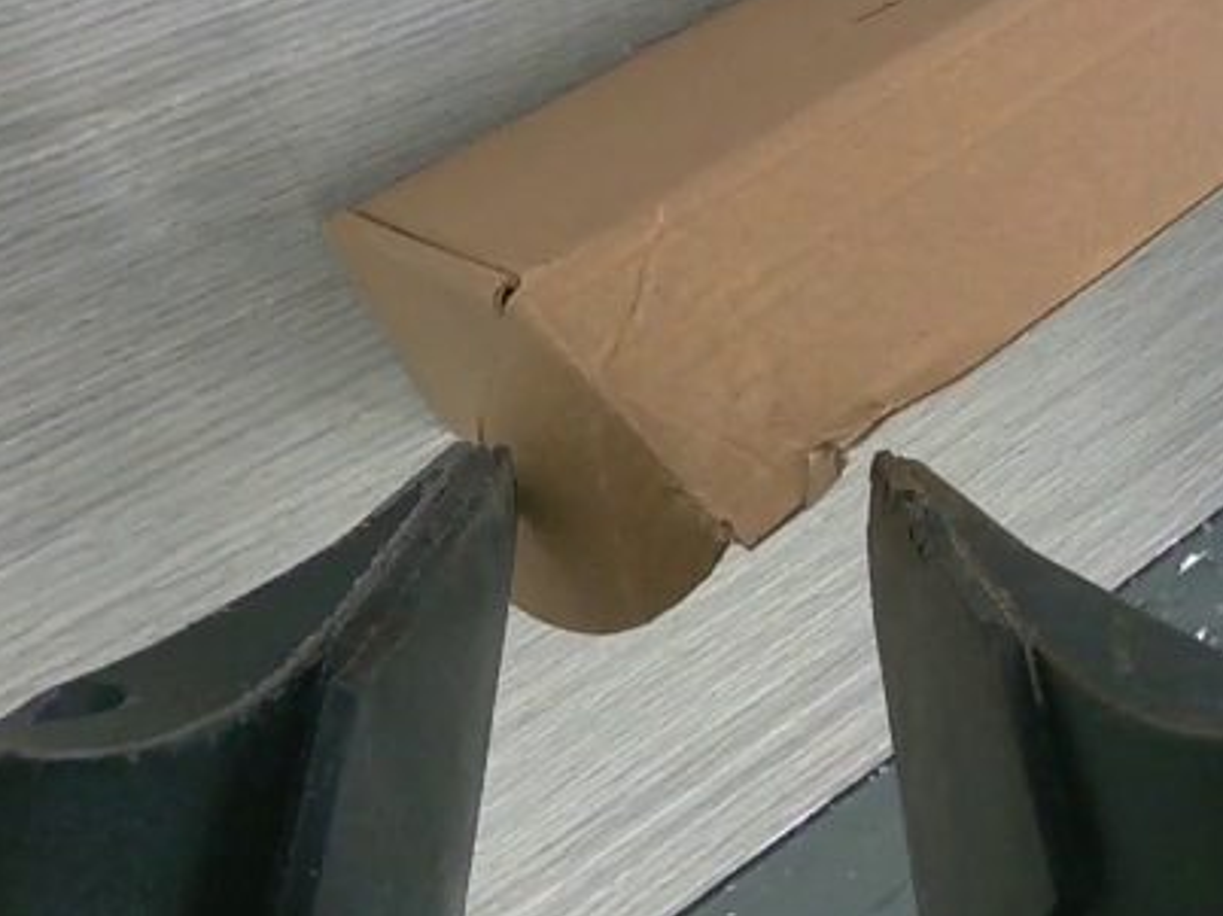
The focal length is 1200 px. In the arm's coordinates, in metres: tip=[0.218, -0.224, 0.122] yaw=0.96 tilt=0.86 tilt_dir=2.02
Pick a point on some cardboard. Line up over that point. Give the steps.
Cardboard: pixel (673, 287)
Going straight down, the gripper lands at: (688, 472)
Gap right in the image ≈ 0.002 m
Gap up in the image ≈ 0.022 m
Image right, in the arm's axes = (cos(yaw), sin(yaw)) = (cos(0.96), sin(0.96)) = (0.574, 0.819)
Image up, in the arm's axes = (-sin(yaw), cos(yaw)) = (-0.819, 0.574)
Move = gap right × image right + gap up × image up = 0.002 × (0.574, 0.819) + 0.022 × (-0.819, 0.574) = (-0.017, 0.014) m
Target = tip + move = (0.218, -0.224) + (-0.017, 0.014) = (0.201, -0.210) m
Distance to move = √((-0.017)² + 0.014²) = 0.022 m
Lined up before the move (within 0.02 m)? 0.022 ≥ 0.02, so no
